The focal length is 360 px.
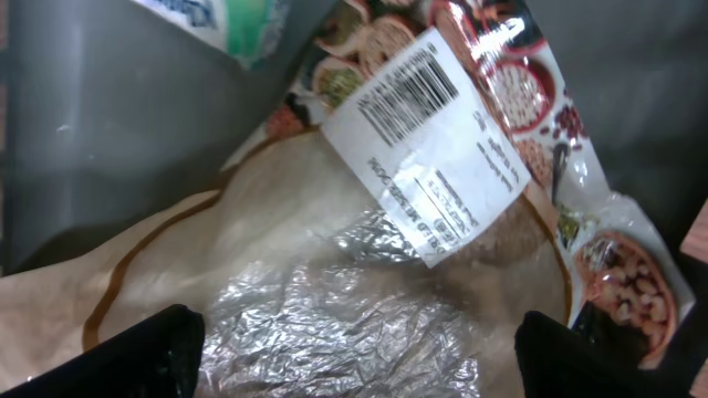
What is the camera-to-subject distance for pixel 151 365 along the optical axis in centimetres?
7.7

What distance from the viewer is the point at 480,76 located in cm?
9.2

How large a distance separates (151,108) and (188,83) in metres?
0.019

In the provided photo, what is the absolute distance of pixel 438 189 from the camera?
9.2cm

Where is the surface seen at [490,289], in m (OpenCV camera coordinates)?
(0.039, 0.025, 0.102)

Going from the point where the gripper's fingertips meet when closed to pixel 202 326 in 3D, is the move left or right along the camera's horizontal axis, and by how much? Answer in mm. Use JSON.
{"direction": "left", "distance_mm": 42}

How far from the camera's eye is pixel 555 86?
0.313 ft

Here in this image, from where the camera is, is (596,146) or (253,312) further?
(596,146)

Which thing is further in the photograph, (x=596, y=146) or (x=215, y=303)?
(x=596, y=146)

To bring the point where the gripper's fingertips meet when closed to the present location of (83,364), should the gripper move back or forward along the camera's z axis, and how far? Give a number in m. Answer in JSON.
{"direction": "back", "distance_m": 0.033}

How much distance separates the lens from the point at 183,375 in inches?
3.55

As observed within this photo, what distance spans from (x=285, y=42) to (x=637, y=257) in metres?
0.135

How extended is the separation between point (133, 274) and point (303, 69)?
3.05 inches

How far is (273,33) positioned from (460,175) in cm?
8.1

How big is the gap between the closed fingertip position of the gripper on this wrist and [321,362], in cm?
1.9

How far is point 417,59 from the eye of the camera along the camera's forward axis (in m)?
0.090

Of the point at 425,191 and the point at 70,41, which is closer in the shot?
the point at 425,191

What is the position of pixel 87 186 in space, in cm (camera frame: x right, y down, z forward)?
(-11.2, -0.6, 14.9)

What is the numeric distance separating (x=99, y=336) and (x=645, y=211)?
17.7 cm

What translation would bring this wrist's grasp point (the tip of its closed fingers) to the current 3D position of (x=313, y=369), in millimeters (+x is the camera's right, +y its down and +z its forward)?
(-11, 16, 11)

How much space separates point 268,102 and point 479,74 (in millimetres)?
75

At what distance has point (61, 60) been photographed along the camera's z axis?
0.132 meters

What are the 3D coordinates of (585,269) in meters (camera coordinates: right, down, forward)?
(0.072, 0.022, 0.112)

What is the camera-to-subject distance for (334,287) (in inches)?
4.00

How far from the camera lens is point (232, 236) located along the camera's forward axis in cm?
10.0
